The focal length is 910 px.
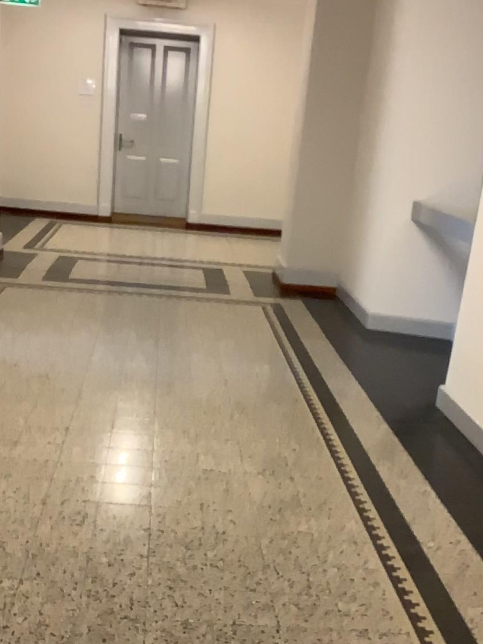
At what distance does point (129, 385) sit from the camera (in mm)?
4847

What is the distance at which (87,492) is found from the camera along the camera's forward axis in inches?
137

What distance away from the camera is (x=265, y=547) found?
3184 mm

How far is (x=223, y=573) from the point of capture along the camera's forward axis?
2.97m

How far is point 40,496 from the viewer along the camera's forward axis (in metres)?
3.39

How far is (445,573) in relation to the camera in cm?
310

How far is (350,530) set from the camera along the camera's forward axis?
11.1ft

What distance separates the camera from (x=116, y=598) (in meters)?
2.74
